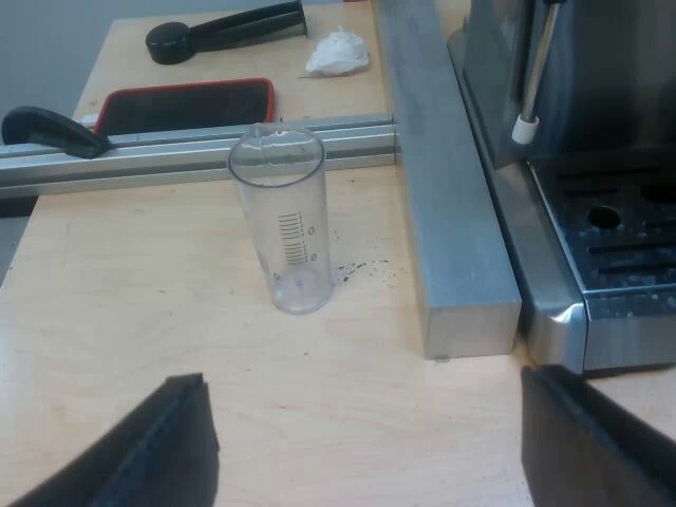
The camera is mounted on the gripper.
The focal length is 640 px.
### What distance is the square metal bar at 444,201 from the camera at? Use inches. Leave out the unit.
16

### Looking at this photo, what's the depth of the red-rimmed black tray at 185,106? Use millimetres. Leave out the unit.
558

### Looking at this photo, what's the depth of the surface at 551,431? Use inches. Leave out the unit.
4

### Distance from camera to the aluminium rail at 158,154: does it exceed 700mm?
No.

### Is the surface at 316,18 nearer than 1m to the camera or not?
Yes.

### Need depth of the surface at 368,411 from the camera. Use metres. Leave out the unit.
0.36

